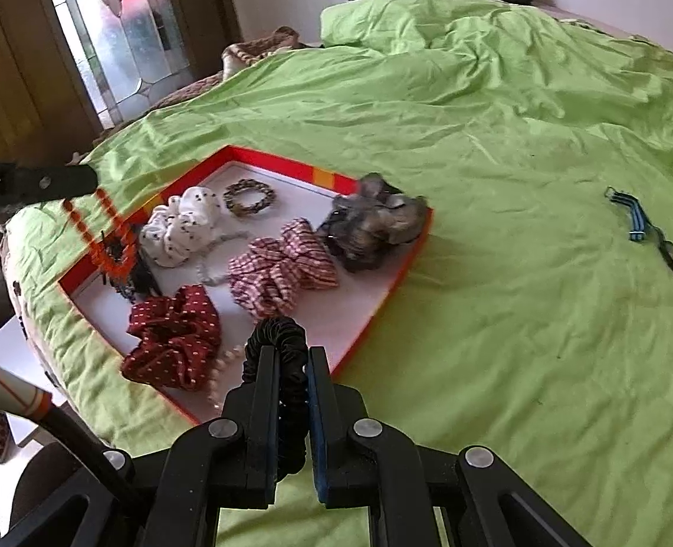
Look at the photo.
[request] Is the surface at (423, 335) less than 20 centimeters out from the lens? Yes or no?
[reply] No
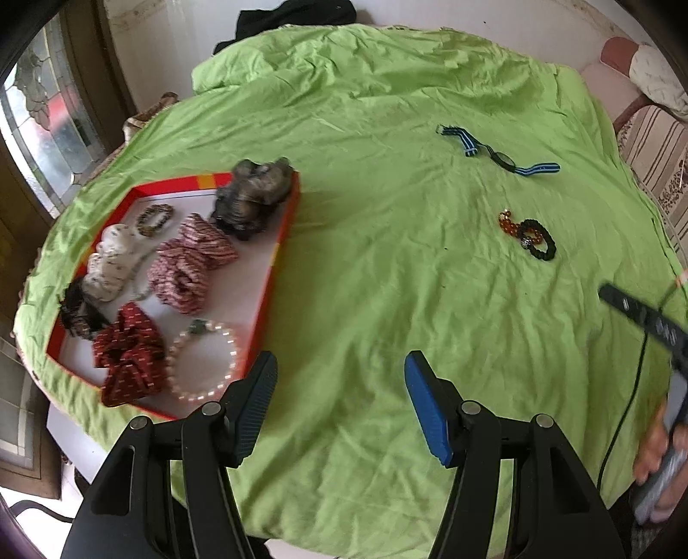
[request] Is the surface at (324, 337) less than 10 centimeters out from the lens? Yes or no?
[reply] No
